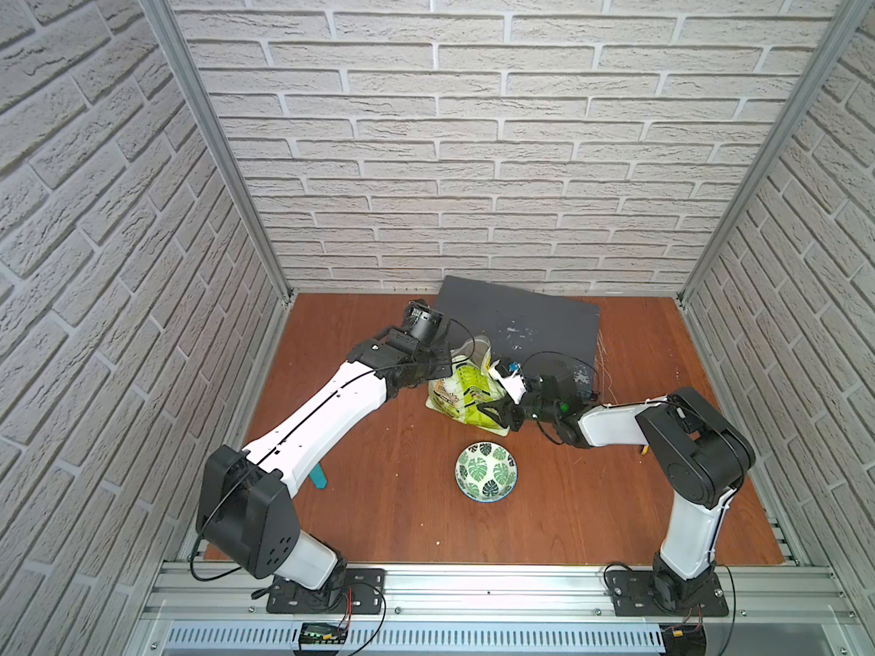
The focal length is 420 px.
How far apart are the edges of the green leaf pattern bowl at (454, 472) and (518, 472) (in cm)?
13.0
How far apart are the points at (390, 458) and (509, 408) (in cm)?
28.9
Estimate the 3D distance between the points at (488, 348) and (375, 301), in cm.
49.5
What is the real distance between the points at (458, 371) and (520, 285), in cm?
47.5
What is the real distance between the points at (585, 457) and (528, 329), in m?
0.347
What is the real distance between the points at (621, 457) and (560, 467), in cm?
14.0
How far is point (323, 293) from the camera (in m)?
1.235
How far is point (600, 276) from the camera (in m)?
1.229
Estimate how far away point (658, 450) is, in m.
0.542
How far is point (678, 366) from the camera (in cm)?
107.9
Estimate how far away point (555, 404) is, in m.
0.778
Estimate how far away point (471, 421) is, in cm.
92.7
